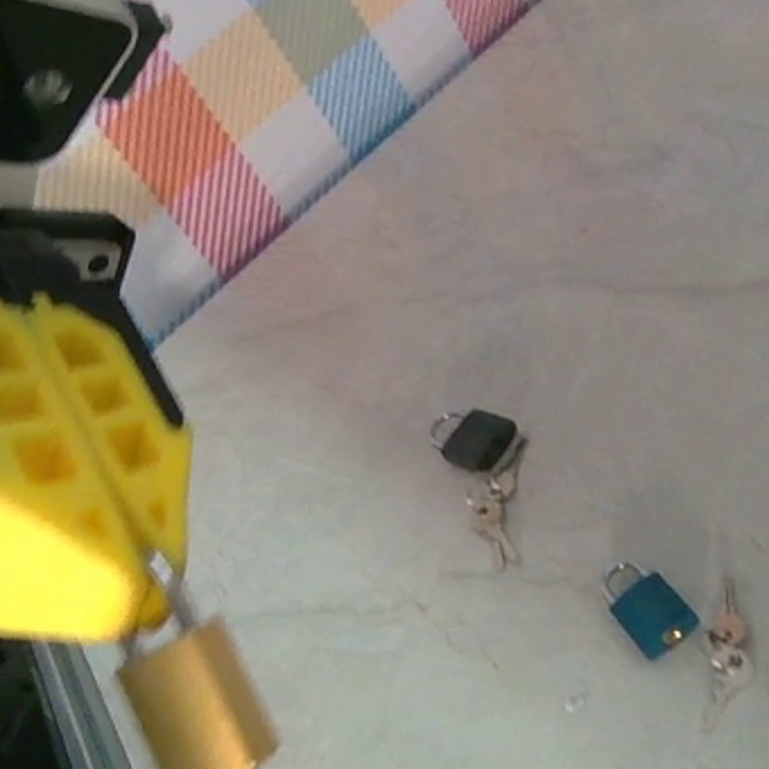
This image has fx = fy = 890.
If air were blown at the brass padlock seen at (195,702) from the outside inward toward the photo's middle, which way would the brass padlock seen at (195,702) be pushed, left or right?
right
Which side of the small blue padlock seen at (657,618) would you tap to send it toward the middle of the picture, left or right?
right
Pulling the brass padlock seen at (195,702) to centre it in the picture: is the leading edge its left or right side?
right
If two balls were rolled at equal speed straight from the camera, one to the small blue padlock seen at (657,618) and one to the brass padlock seen at (195,702), which object would be hit later, the small blue padlock seen at (657,618) or the brass padlock seen at (195,702)?
the small blue padlock
Which direction, right or left, in the image should the small blue padlock seen at (657,618) be carried to place it onto the key seen at (487,500)?
left
Which wording, farther from or closer to, turns 'the small blue padlock seen at (657,618) is ___ the lens than the brass padlock seen at (195,702)' into an incorrect statement?
closer to
